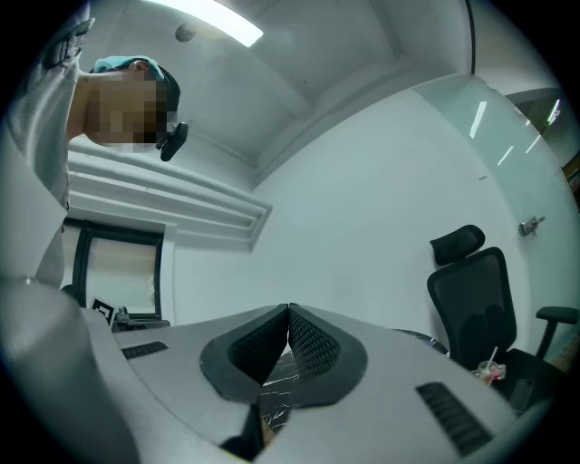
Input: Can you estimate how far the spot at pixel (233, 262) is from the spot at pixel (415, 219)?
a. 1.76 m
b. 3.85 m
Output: a. 1.76 m
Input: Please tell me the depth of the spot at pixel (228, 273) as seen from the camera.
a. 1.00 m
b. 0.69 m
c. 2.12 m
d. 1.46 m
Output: d. 1.46 m
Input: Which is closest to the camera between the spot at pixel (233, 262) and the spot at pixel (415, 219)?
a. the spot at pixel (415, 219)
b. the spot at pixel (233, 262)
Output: a. the spot at pixel (415, 219)
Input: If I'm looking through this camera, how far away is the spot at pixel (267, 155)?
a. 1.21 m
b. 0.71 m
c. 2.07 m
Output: c. 2.07 m
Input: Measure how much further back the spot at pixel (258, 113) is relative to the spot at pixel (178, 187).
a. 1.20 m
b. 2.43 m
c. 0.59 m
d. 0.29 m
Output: c. 0.59 m
